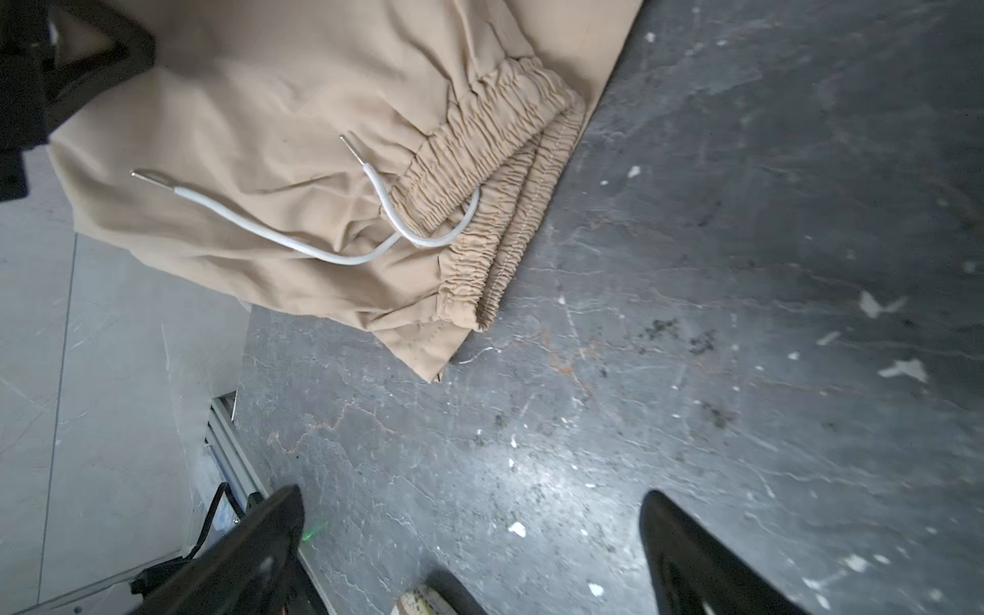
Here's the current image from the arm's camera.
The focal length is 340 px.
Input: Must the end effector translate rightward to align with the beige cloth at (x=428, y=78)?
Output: No
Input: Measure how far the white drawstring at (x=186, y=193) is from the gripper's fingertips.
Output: It's 23.0 centimetres.
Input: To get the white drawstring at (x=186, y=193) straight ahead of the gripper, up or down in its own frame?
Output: It's up.
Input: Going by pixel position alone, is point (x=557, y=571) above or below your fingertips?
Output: Point (x=557, y=571) appears below the fingertips in the 2D image.
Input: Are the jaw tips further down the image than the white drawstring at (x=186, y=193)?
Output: Yes.
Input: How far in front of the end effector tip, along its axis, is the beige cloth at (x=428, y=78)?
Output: Close to 15.6 centimetres.
